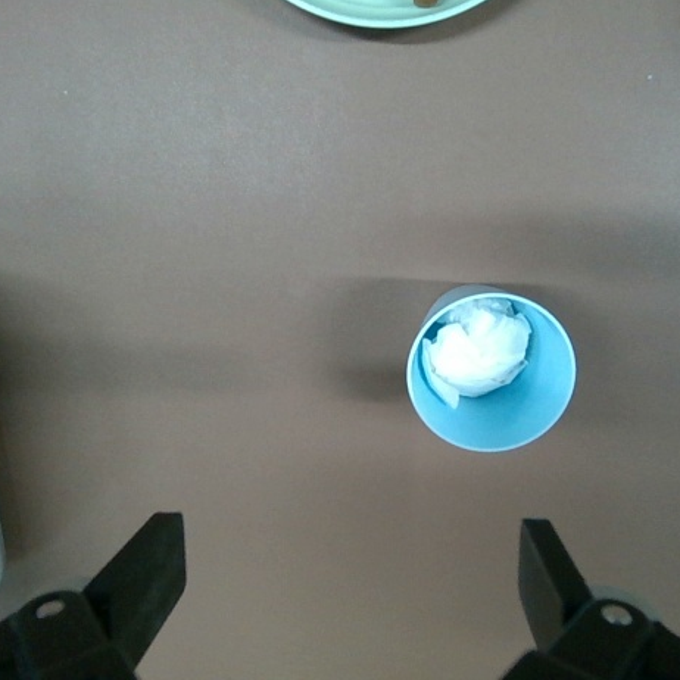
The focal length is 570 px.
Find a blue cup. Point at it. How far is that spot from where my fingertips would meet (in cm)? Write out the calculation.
Where the fingertips would meet: pixel (353, 548), depth ≈ 16.4 cm
Blue cup: pixel (507, 418), depth ≈ 29.0 cm
Ahead = object depth − fingertip depth = 29.0 − 16.4 = 12.6 cm
Right of the fingertips ≈ 7.0 cm
Down from the fingertips ≈ -1.9 cm
Total distance = √(ahead² + right² + down²) = √(12.6² + 7.0² + (-1.9)²) = 14.5 cm
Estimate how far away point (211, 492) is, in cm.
37.6
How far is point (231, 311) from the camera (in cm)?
34.4
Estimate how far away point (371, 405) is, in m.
0.357
